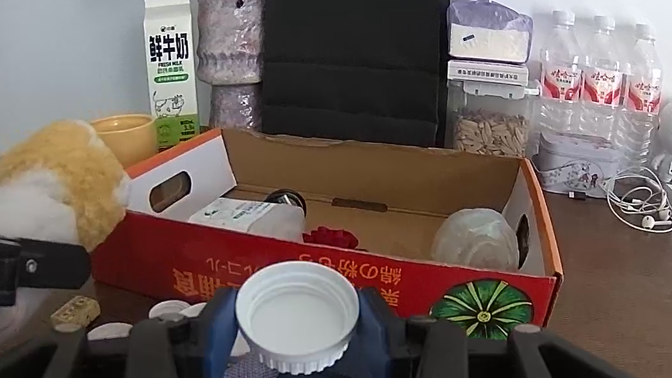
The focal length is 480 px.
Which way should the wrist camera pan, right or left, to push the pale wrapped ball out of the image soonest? left
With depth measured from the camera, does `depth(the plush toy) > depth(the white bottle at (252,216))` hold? no
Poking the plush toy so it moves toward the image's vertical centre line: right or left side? left
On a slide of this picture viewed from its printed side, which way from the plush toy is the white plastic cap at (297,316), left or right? right
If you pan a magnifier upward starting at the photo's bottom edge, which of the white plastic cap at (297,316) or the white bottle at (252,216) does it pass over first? the white plastic cap
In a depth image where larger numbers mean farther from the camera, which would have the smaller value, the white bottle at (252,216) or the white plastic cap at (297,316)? the white plastic cap
